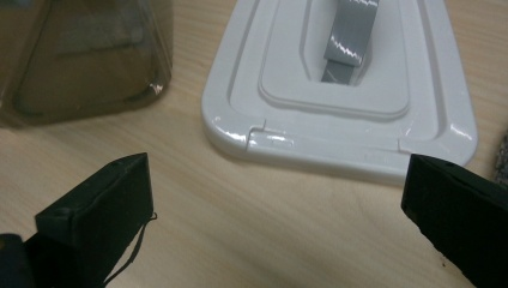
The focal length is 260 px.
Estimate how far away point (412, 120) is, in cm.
16.8
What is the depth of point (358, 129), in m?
0.166
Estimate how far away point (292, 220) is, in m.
0.141
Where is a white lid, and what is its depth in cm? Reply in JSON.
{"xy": [283, 118], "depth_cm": 17.1}
